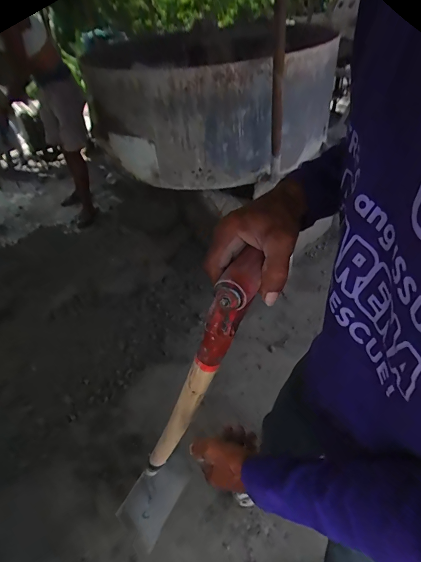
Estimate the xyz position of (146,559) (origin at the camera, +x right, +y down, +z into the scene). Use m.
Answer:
(-0.193, 0.843, 1.020)

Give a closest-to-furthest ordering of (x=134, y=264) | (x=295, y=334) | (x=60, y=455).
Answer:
(x=60, y=455) → (x=295, y=334) → (x=134, y=264)

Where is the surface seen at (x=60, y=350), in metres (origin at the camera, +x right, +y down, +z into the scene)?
(-0.660, 0.308, 1.489)

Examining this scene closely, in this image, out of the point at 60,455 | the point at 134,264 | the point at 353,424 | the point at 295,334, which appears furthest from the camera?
the point at 134,264

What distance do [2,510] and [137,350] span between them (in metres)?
0.737

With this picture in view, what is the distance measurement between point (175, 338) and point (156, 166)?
0.861 m

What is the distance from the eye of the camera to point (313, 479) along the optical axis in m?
0.342

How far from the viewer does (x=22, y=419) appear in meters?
1.309

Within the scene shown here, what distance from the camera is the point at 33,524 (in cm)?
106.5

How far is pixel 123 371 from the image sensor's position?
152.1 centimetres

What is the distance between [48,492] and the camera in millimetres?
1135

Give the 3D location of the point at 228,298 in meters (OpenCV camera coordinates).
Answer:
(0.015, 0.016, 0.295)

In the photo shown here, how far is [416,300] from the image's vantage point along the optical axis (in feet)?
0.661

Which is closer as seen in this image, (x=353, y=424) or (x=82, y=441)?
(x=353, y=424)

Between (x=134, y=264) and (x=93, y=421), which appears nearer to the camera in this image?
(x=93, y=421)

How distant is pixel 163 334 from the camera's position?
1.690 m

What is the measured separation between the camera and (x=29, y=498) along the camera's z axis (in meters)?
1.102

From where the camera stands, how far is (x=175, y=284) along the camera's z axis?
189.4cm

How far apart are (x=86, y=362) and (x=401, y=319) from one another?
1.486 meters

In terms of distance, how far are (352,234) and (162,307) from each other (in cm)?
155.7

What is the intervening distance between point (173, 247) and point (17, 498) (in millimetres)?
1322

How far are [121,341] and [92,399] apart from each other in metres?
0.298

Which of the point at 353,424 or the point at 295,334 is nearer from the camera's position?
the point at 353,424
